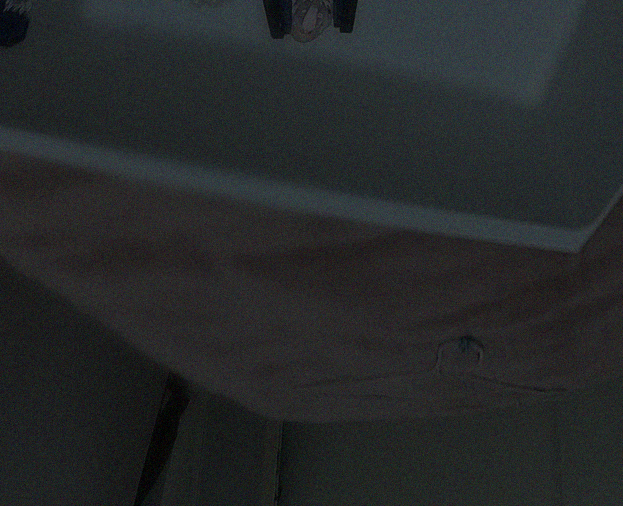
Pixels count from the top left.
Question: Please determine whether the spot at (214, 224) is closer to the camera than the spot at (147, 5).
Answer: no

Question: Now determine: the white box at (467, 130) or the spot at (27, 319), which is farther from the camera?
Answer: the spot at (27, 319)

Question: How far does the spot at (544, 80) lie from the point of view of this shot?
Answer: 9.4 inches

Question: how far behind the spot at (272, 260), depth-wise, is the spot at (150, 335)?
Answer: 5.1 inches

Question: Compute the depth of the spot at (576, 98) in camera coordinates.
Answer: 8.3 inches

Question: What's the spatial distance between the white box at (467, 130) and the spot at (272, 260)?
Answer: 8.0 inches

